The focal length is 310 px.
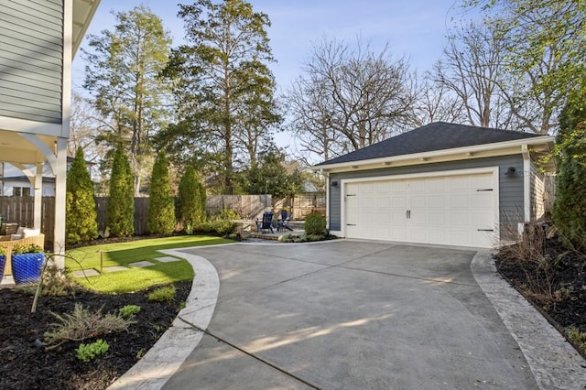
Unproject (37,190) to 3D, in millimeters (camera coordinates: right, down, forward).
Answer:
(-6949, -112, 8352)

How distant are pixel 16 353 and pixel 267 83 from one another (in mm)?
17390

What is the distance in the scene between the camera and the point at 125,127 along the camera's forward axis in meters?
19.4

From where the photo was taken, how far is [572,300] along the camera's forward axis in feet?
11.1

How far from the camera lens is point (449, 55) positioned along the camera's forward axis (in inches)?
657

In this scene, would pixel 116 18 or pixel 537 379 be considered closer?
pixel 537 379

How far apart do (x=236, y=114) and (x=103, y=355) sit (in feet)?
54.4

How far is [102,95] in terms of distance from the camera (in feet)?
60.7

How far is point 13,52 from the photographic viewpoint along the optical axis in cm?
506

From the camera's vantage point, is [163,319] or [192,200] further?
[192,200]

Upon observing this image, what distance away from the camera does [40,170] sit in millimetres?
8328

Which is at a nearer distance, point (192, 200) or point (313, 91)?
point (192, 200)

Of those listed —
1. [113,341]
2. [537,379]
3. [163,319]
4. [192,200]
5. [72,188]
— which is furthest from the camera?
[192,200]

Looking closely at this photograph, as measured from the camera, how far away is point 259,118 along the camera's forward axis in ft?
59.3

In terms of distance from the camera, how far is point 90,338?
8.49 ft

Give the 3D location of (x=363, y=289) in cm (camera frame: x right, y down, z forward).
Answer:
(98, 132, 428)

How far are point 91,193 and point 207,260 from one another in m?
5.75

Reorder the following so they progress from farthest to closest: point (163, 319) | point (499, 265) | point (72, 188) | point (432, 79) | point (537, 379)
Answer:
1. point (432, 79)
2. point (72, 188)
3. point (499, 265)
4. point (163, 319)
5. point (537, 379)

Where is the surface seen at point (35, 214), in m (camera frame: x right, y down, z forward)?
(-7.10, 0.54, 8.44)

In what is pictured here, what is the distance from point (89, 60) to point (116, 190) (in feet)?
41.2

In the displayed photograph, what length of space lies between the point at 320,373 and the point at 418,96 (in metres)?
18.4

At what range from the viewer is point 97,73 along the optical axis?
1844 centimetres

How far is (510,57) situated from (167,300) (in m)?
5.14
